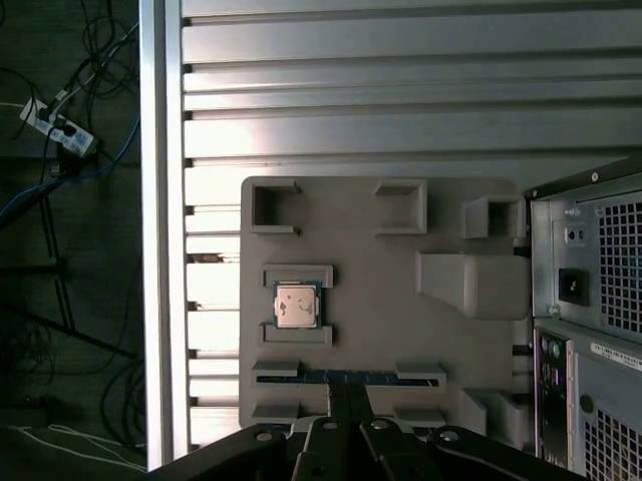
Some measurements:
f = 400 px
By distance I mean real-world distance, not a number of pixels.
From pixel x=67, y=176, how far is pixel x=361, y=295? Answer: About 112.3 centimetres.
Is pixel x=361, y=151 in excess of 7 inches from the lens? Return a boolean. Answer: true
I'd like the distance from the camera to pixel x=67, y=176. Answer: I'd estimate 111.7 centimetres.
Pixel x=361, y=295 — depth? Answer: Depth: 31.7 centimetres.
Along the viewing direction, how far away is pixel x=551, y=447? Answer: Maybe 28.4 centimetres.
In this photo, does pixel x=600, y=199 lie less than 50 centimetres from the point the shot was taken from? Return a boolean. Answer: true
